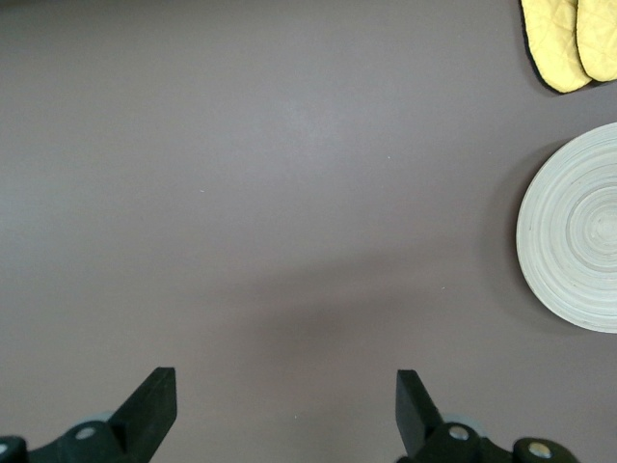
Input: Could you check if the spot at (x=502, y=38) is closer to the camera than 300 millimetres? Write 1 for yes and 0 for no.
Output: 0
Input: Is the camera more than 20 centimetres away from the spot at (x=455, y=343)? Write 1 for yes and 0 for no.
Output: 1
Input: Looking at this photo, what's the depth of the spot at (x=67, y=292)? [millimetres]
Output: 585 millimetres
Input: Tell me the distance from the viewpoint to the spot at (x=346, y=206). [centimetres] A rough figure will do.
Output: 55 centimetres
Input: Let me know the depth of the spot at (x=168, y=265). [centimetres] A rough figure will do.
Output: 57 centimetres
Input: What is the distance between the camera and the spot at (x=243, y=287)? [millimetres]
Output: 574 millimetres
